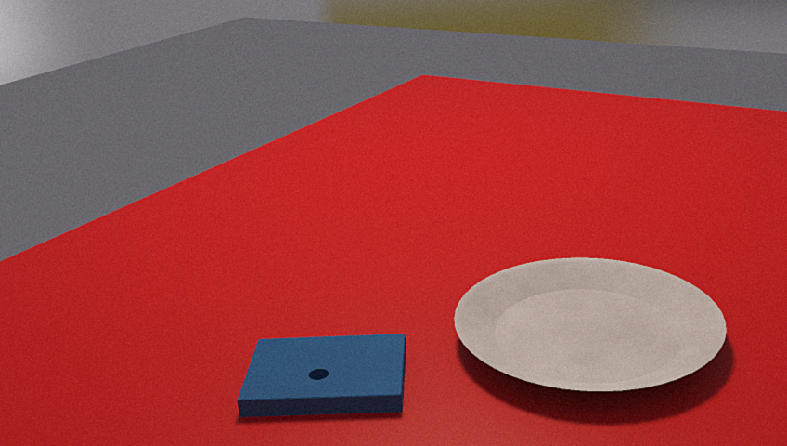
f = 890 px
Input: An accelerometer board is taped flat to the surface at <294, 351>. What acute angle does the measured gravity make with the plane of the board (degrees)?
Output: 90
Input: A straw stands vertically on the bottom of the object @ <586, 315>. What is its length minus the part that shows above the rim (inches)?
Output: 0.5
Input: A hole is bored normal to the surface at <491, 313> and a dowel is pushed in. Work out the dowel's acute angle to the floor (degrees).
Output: 64
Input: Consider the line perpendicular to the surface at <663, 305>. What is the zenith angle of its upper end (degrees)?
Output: 25
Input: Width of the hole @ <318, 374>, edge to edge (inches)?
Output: 0.5
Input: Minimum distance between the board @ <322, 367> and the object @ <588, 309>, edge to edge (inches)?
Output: 1.3
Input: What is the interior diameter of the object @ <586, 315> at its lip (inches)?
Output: 6.4
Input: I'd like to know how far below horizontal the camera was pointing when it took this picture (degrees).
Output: 23
